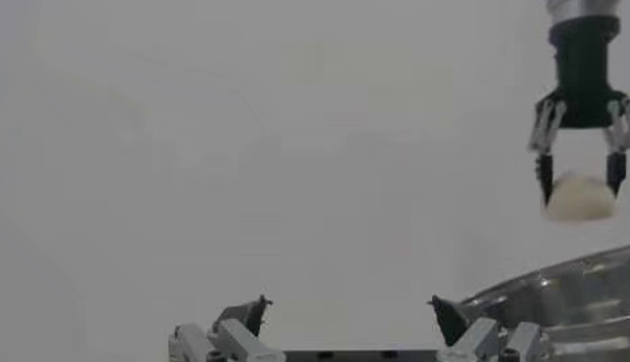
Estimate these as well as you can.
Operator: How far from the camera would you say point [210, 15] is? In inches, please. Return JSON.
Robot: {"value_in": 26.2}
Operator: How far apart are point [210, 15] and point [391, 55] in real space, point to point? In inches, please. Return JSON.
Robot: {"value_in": 11.0}
Operator: Range to point [358, 225]? In inches, please. Return JSON.
Robot: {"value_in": 25.7}
Operator: I'd like the distance from the camera to point [391, 55]. In inches, please. Return JSON.
Robot: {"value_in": 27.9}
